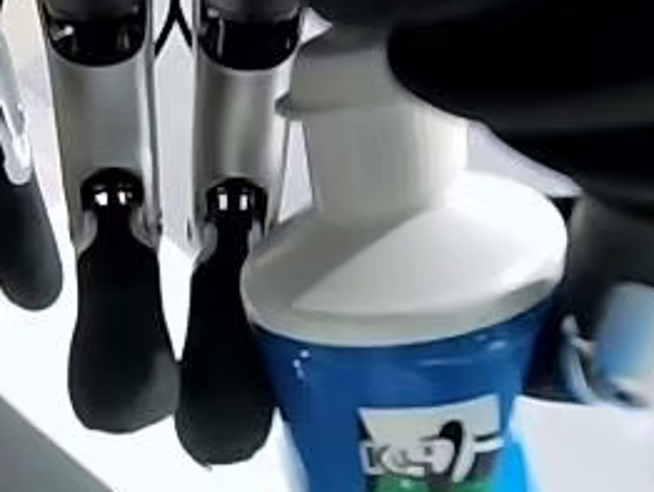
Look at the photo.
The camera sees point x=305, y=73 at a depth of eleven centimetres.
The 3D distance between point x=305, y=73 and point x=393, y=223 comes to three centimetres.
The estimated distance from point x=116, y=1 to point x=315, y=283 is five centimetres.
Point x=353, y=278 lies at a distance from point x=390, y=383 of about two centimetres.
From where the picture was taken, point x=315, y=283 is about twelve centimetres away.
In camera coordinates, point x=303, y=333 has a depth of twelve centimetres.
From where the picture was taken, point x=116, y=1 is about eleven centimetres away.
